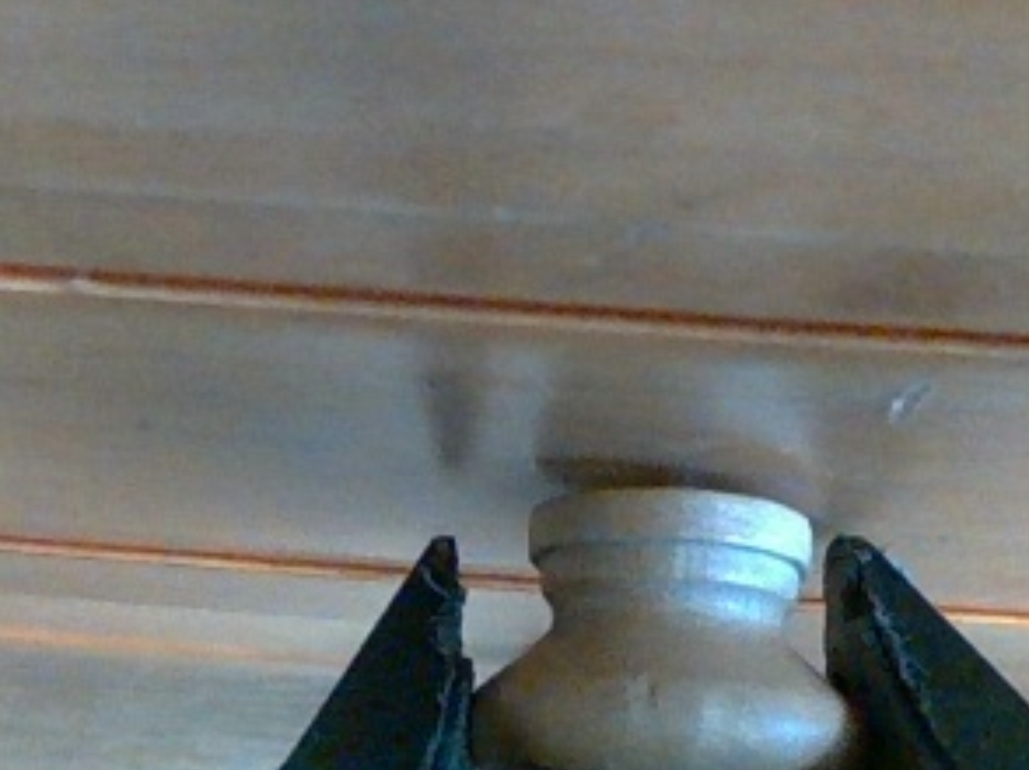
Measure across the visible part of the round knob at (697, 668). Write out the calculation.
Real span ≈ 1.9 cm
Edges: (549, 623), (851, 715)
Span in pixels = sqrt((851 - 549)^2 + (715 - 623)^2) = 316 px
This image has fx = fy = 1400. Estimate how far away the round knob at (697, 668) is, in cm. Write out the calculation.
Distance from the camera = focal length * real span / span in pixels = 1400 * 1.9 / 316 = 8.4 cm
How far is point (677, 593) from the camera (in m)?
0.09
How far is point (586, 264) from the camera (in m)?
0.06
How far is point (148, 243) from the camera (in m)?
0.06
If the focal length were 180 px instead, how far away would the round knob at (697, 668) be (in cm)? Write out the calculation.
Distance from the camera = focal length * real span / span in pixels = 180 * 1.9 / 316 = 1.1 cm
